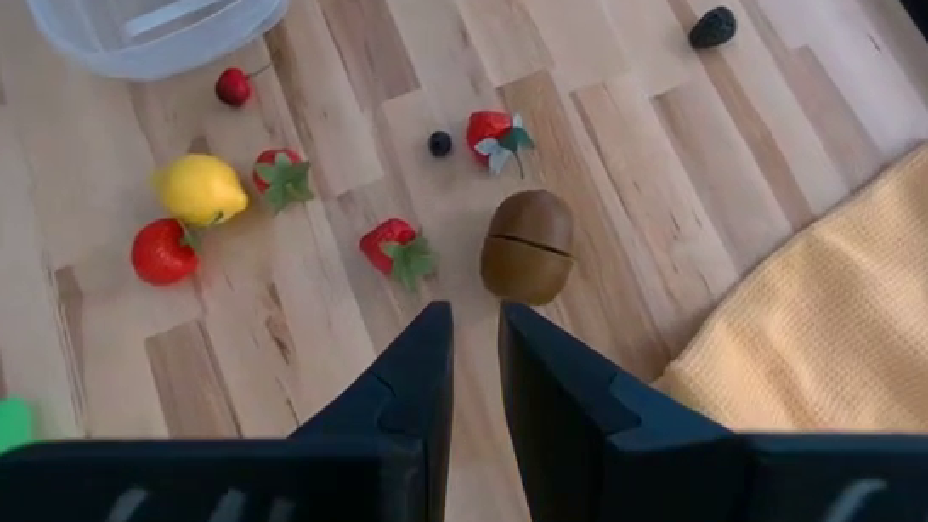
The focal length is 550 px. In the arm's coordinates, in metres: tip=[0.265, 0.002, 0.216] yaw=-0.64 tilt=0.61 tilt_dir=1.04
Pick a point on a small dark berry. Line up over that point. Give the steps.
Small dark berry: at (439, 140)
Going straight down, the gripper lands at: (473, 353)
Gap right in the image ≈ -0.019 m
Gap up in the image ≈ 0.131 m
Image right, in the arm's axes = (cos(yaw), sin(yaw)) = (cos(-0.64), sin(-0.64)) = (0.802, -0.597)
Image up, in the arm's axes = (-sin(yaw), cos(yaw)) = (0.597, 0.802)
Move = gap right × image right + gap up × image up = -0.019 × (0.802, -0.597) + 0.131 × (0.597, 0.802) = (0.063, 0.116) m
Target = tip + move = (0.265, 0.002) + (0.063, 0.116) = (0.328, 0.118) m
Distance to move = √(0.063² + 0.116²) = 0.132 m
Lined up before moving (within 0.02 m)? 0.132 ≥ 0.02, so no
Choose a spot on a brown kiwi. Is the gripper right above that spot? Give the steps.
Brown kiwi: at (526, 264)
Going straight down, the gripper lands at: (473, 353)
Gap right in the image ≈ 0.028 m
Gap up in the image ≈ 0.046 m
Image right, in the arm's axes = (cos(yaw), sin(yaw)) = (cos(-0.64), sin(-0.64)) = (0.802, -0.597)
Image up, in the arm's axes = (-sin(yaw), cos(yaw)) = (0.597, 0.802)
Move = gap right × image right + gap up × image up = 0.028 × (0.802, -0.597) + 0.046 × (0.597, 0.802) = (0.050, 0.020) m
Target = tip + move = (0.265, 0.002) + (0.050, 0.020) = (0.315, 0.022) m
Distance to move = √(0.050² + 0.020²) = 0.054 m
Lined up (within 0.02 m)? 0.054 ≥ 0.02, so no
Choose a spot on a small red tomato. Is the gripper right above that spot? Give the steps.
Small red tomato: at (164, 252)
Going straight down, the gripper lands at: (473, 353)
Gap right in the image ≈ -0.180 m
Gap up in the image ≈ 0.057 m
Image right, in the arm's axes = (cos(yaw), sin(yaw)) = (cos(-0.64), sin(-0.64)) = (0.802, -0.597)
Image up, in the arm's axes = (-sin(yaw), cos(yaw)) = (0.597, 0.802)
Move = gap right × image right + gap up × image up = -0.180 × (0.802, -0.597) + 0.057 × (0.597, 0.802) = (-0.110, 0.153) m
Target = tip + move = (0.265, 0.002) + (-0.110, 0.153) = (0.155, 0.155) m
Distance to move = √((-0.110)² + 0.153²) = 0.188 m
Lined up (within 0.02 m)? 0.188 ≥ 0.02, so no
